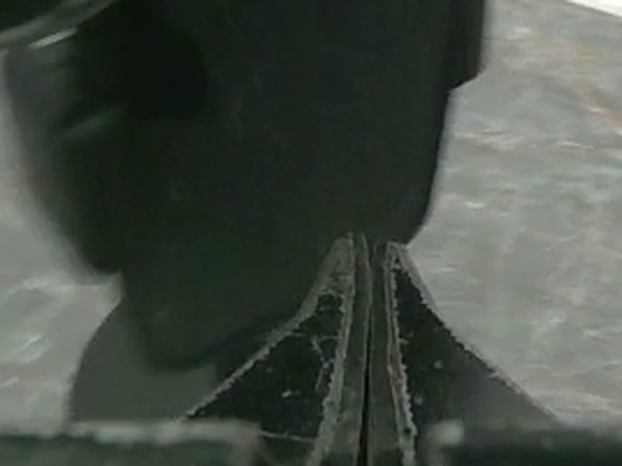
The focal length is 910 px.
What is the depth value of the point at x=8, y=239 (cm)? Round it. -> 37
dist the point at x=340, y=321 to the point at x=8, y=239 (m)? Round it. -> 0.29
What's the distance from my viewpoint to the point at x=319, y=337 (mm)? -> 105
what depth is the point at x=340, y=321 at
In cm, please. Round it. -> 11
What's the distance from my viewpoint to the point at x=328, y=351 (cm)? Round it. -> 10
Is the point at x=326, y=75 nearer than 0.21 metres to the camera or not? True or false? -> True
